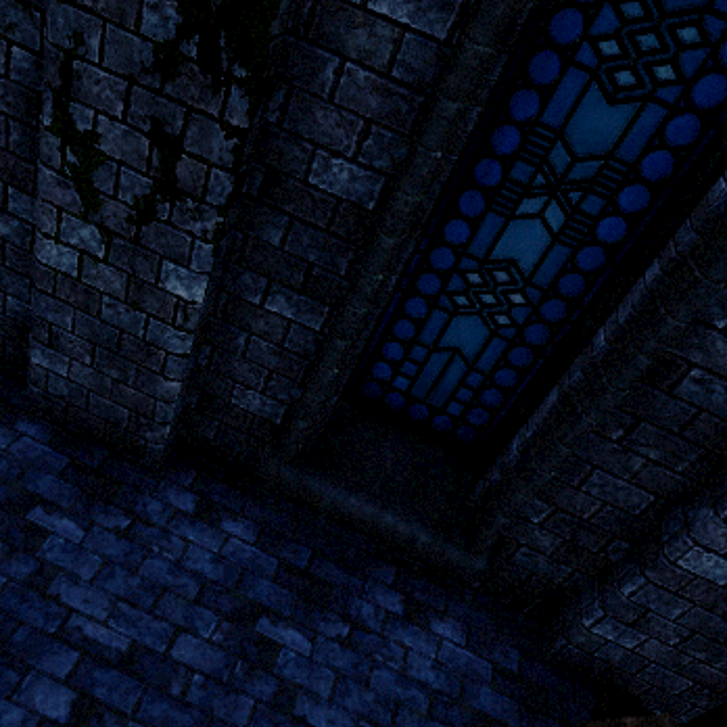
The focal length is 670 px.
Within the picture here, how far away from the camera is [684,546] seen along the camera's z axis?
12.0 feet

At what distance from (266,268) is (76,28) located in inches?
53.8

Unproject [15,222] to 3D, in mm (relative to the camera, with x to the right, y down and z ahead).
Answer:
(-2067, -823, 3871)

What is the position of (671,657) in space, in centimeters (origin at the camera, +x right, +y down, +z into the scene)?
(183, 178, 408)

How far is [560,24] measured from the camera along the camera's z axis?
129 inches

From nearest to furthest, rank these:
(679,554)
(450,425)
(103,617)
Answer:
(103,617) → (679,554) → (450,425)

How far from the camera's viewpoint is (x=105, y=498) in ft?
13.0

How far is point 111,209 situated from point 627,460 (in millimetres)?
3017

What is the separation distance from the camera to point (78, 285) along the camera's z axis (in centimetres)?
364

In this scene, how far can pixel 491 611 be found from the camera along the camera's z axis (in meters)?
4.49

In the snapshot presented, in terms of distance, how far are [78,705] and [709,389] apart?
3.45 m

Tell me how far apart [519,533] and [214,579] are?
6.29 feet

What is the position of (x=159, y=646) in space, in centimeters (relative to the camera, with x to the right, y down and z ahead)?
(-111, 154, 336)

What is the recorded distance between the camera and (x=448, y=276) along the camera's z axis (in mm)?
3963

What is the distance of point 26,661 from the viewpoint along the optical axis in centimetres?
302

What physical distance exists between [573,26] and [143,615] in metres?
3.54

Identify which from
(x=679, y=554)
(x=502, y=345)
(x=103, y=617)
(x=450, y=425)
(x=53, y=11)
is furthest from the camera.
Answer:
(x=450, y=425)

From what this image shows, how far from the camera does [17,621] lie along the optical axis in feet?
10.3

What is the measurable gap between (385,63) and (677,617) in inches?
130

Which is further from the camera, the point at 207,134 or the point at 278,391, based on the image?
the point at 278,391

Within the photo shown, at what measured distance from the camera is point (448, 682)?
154 inches

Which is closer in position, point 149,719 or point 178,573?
point 149,719

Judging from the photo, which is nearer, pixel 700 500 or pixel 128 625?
pixel 128 625
